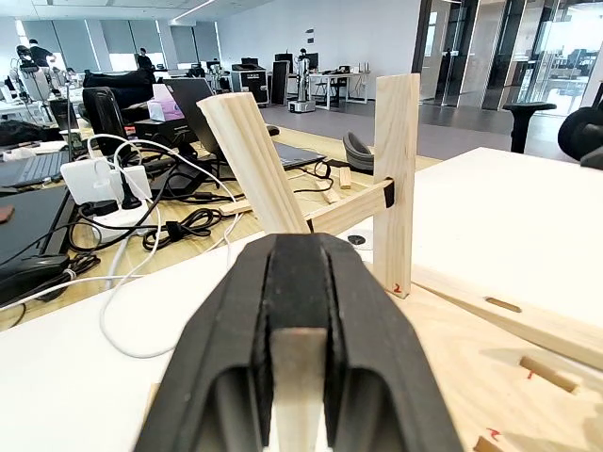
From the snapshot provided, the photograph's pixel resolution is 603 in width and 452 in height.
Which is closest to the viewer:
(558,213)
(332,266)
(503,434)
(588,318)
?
(332,266)

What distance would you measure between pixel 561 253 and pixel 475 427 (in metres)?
0.328

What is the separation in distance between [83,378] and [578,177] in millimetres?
908

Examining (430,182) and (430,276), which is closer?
(430,276)

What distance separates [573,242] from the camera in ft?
1.343

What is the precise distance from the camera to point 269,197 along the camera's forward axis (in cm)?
17.7

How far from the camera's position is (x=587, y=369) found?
22.6cm

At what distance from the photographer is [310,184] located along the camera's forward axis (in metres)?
0.665

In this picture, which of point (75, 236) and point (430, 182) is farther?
point (430, 182)

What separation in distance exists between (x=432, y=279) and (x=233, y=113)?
0.281m

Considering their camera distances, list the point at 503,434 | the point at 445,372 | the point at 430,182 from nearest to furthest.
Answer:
the point at 503,434 → the point at 445,372 → the point at 430,182

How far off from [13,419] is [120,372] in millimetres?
82

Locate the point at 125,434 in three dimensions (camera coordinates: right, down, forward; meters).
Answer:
(-0.131, 0.152, 0.215)

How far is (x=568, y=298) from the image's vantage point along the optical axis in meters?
0.319

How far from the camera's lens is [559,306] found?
1.018ft

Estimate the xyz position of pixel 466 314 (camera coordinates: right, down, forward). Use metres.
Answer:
(0.162, 0.078, 0.278)

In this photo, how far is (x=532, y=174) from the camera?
63.5 cm

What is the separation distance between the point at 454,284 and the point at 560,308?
112 millimetres

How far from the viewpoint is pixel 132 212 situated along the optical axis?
1.674ft

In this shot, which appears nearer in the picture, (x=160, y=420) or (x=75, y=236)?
(x=160, y=420)

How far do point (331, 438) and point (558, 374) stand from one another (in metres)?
0.255

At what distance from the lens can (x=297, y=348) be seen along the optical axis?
6.1 cm

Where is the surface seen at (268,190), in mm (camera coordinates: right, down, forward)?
(-19, -26, 175)
